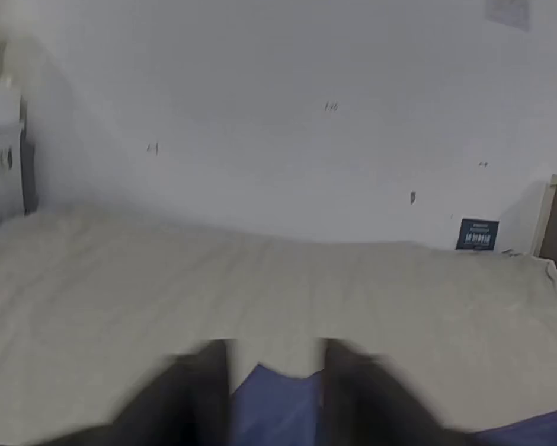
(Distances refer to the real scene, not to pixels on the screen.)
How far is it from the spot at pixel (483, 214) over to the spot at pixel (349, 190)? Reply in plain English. About 55.3 cm.
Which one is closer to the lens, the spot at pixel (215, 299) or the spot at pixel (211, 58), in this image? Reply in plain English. It's the spot at pixel (215, 299).
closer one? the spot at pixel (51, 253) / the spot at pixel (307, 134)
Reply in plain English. The spot at pixel (51, 253), by the look of it.
